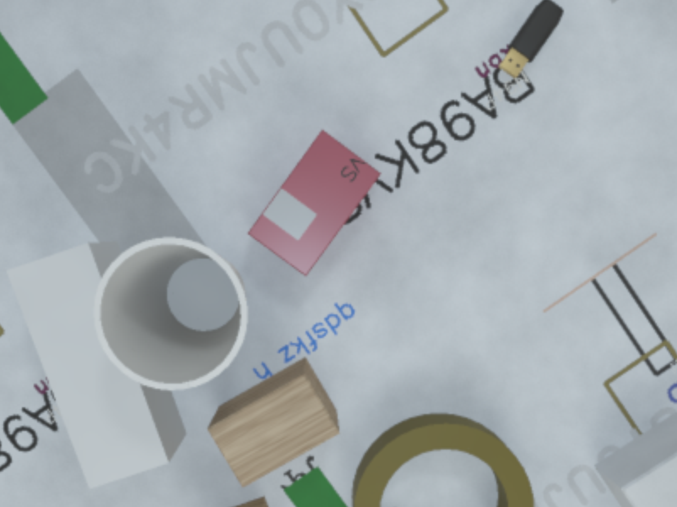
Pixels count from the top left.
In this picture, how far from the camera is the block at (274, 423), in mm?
Around 374 mm.
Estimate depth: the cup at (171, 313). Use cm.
Depth: 42 cm.
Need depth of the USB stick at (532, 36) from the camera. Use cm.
Approximately 41 cm.
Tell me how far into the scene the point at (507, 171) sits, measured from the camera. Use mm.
It's roughly 426 mm from the lens.
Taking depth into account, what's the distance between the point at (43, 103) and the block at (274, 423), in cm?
23 cm or so.
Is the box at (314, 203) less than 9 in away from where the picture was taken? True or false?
False
